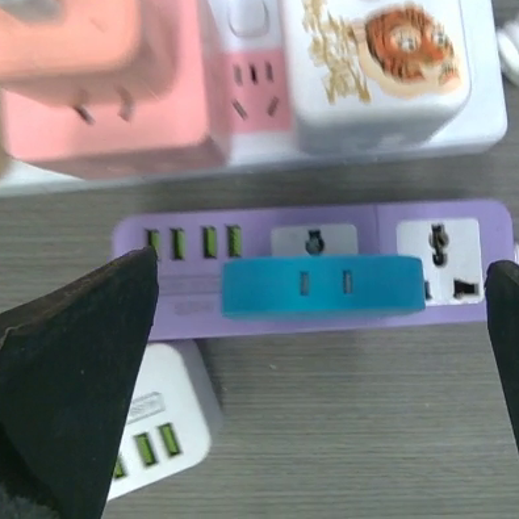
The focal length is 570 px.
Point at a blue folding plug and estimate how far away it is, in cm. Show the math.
Pixel: (348, 285)
Endpoints: (222, 289), (423, 283)
Span in the image = √((423 − 222)² + (289 − 283)²) = 201 px
Actual span ≈ 6.0 cm
Distance = focal length × actual span / span in the image = 570 × 6.0 / 201 = 17.0 cm
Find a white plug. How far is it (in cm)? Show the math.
Pixel: (174, 419)
Endpoints: (159, 478), (193, 343)
Span in the image = √((193 − 159)² + (478 − 343)²) = 139 px
Actual span ≈ 5.1 cm
Distance = focal length × actual span / span in the image = 570 × 5.1 / 139 = 20.9 cm
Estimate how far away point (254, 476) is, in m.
0.243
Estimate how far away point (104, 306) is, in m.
0.119
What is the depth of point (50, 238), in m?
0.247
